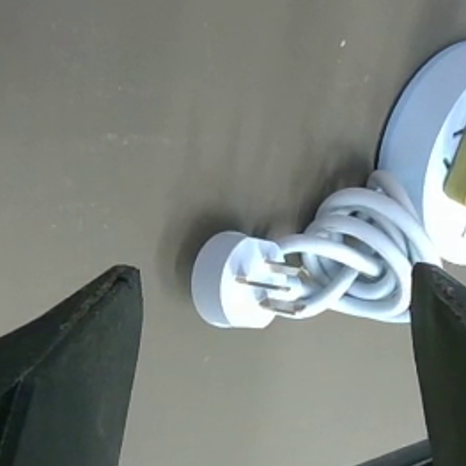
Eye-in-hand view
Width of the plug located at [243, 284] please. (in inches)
1.7
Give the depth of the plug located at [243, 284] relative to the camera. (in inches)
9.9
